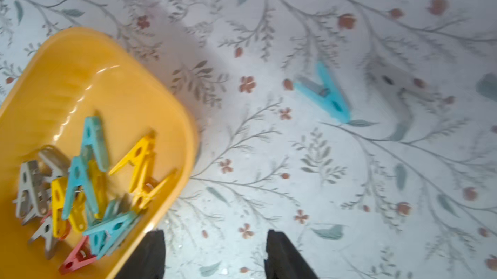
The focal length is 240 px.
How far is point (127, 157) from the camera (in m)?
0.239
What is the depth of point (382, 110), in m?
0.213
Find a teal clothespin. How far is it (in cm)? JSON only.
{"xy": [78, 179], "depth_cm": 23.3}
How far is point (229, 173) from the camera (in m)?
0.238
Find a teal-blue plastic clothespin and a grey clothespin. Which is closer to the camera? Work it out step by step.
Teal-blue plastic clothespin: pixel (328, 98), depth ~ 21.1 cm
Grey clothespin: pixel (31, 200), depth ~ 25.8 cm
Compare the depths: 21.1 < 25.8
Closer to the camera: teal-blue plastic clothespin
